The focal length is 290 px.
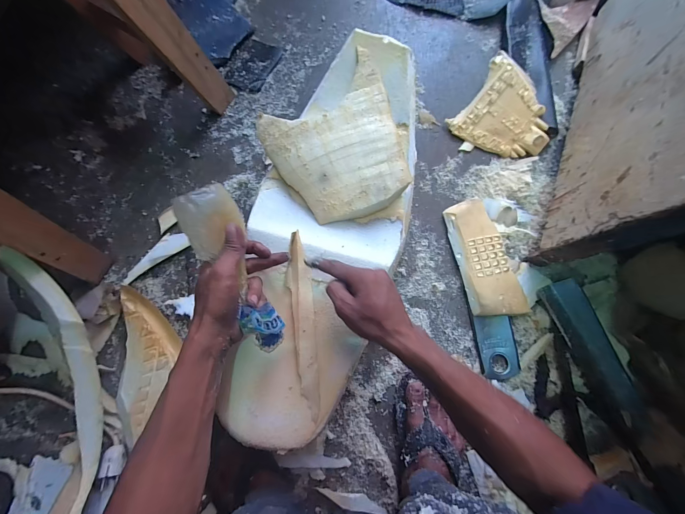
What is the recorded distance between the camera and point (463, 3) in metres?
0.67

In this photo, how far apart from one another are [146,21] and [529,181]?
2.313 ft

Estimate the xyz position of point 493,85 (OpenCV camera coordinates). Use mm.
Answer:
(312, -355, 605)

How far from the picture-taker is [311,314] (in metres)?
0.42

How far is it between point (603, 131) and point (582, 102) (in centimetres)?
13.2

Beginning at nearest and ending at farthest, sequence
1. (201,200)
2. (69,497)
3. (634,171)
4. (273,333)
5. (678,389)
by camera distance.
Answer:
1. (201,200)
2. (273,333)
3. (634,171)
4. (69,497)
5. (678,389)

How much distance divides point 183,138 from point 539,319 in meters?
0.80

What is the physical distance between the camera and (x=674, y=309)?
0.53 metres

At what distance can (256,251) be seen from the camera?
1.263 feet

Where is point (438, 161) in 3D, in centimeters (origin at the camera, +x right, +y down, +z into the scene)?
(20.4, -20.3, 62.0)

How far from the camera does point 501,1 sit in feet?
2.12

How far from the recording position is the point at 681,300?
51.3 cm

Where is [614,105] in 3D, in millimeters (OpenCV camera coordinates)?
(450, -251, 484)

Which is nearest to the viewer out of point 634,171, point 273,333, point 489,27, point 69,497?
point 273,333

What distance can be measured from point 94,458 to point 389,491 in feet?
1.57

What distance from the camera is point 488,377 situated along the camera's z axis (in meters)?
0.55

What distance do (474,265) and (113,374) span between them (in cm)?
69.5

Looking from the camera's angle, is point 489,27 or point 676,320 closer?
point 676,320

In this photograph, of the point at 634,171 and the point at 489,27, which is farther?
the point at 489,27

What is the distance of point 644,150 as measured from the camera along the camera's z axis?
39.2 cm

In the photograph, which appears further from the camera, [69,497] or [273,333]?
[69,497]

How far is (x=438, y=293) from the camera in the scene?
574 millimetres

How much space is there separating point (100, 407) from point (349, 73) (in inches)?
26.38
